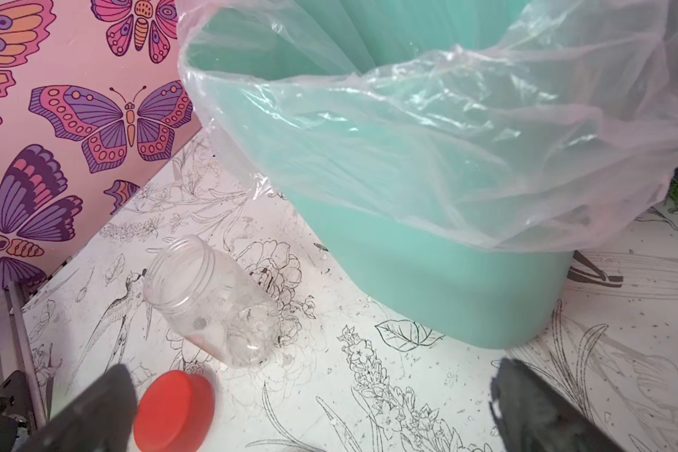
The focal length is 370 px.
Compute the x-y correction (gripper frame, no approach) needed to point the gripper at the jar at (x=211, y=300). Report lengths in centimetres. 8 cm to the left, 13 cm down
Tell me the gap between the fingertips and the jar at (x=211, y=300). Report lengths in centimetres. Around 22 cm
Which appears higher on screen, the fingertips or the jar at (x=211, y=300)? The jar at (x=211, y=300)
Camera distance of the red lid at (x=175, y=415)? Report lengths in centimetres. Around 33 cm
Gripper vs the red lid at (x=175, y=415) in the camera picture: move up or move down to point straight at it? Down
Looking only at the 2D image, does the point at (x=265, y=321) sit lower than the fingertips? No
